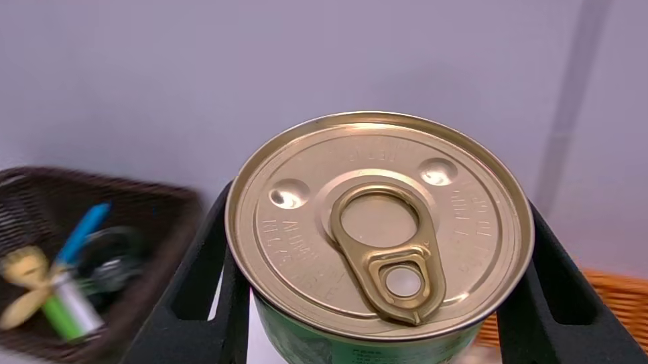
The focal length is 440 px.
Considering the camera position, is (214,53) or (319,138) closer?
(319,138)

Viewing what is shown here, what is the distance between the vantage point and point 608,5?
26.5cm

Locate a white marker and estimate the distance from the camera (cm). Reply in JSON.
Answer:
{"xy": [75, 300], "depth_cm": 43.6}

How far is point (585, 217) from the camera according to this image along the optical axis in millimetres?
337

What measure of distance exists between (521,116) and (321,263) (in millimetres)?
271

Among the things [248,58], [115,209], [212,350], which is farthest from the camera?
[115,209]

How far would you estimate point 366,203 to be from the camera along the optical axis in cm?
10.6

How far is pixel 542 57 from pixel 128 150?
0.386 meters

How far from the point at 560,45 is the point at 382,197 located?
0.793 feet

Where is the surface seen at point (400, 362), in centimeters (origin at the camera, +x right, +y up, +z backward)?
(1.6, -3.8, -9.0)

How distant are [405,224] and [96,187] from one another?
0.449 metres

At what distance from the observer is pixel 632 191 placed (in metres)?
0.318

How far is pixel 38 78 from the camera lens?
43.9cm

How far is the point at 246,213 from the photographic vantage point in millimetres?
104

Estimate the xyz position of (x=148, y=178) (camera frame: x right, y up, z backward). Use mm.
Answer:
(-187, 3, -467)

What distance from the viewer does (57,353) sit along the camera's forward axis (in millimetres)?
323

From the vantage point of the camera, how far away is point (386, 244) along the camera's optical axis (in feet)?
0.320

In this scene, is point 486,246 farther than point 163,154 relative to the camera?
No
